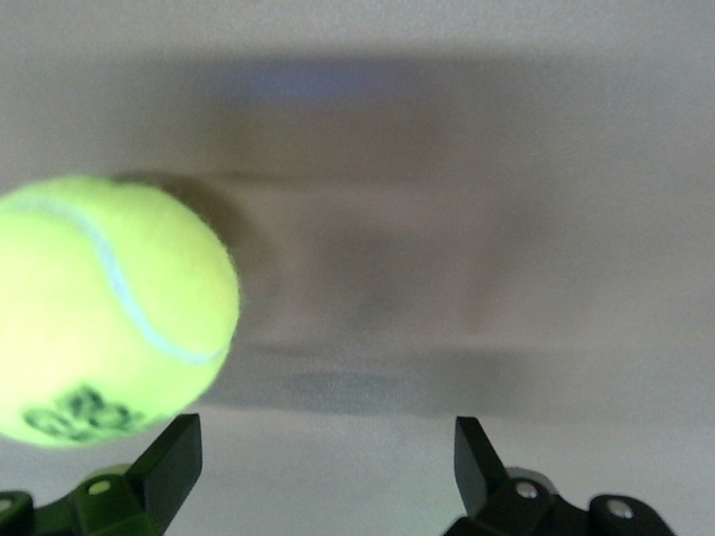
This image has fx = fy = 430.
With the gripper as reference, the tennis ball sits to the left.
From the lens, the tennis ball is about 0.100 m away.
